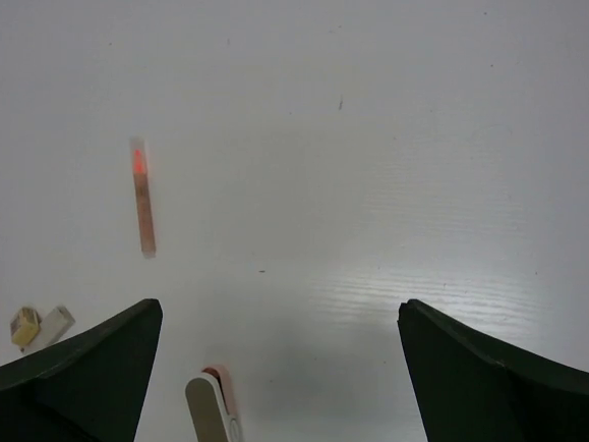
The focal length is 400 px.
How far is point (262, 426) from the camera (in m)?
0.32
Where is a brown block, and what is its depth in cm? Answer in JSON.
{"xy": [214, 410], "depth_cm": 29.7}
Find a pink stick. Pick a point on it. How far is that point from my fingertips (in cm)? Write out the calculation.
Where the fingertips would meet: pixel (278, 307), depth ≈ 14.9 cm
Pink stick: pixel (143, 197), depth ≈ 38.1 cm
Forward = object depth − fingertip depth = 38.1 − 14.9 = 23.2 cm
Right of the fingertips ≈ -13.3 cm
Down from the fingertips ≈ -7.2 cm
Distance = √(forward² + right² + down²) = √(23.2² + (-13.3)² + (-7.2)²) = 27.7 cm
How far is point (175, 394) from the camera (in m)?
0.34
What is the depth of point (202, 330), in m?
0.35
